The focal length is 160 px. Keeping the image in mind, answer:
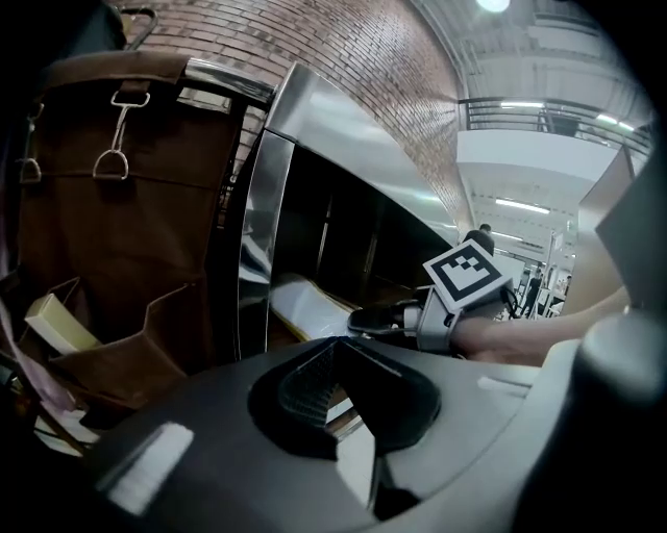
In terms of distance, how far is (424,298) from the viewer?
0.15 metres

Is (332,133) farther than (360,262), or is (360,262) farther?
(360,262)

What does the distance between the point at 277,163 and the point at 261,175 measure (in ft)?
0.05

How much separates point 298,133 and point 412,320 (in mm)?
204

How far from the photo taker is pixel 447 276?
135 mm

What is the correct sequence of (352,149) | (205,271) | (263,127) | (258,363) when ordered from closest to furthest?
(258,363), (263,127), (205,271), (352,149)

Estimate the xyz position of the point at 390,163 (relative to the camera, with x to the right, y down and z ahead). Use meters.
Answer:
(0.069, -0.123, 0.168)

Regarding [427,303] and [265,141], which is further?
[427,303]

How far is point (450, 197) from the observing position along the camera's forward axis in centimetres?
181.8

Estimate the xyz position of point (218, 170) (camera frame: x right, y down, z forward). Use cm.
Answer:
(-8.6, -7.0, 9.1)

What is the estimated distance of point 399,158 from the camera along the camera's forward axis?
176 mm

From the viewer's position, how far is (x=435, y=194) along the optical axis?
0.27 meters

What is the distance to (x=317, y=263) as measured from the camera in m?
0.67

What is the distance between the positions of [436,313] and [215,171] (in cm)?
21.9

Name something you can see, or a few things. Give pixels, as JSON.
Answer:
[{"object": "brown bag", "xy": [137, 198]}]

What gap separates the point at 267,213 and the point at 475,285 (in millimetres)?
181

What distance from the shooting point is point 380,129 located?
0.14m

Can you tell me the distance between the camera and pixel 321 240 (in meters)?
0.65
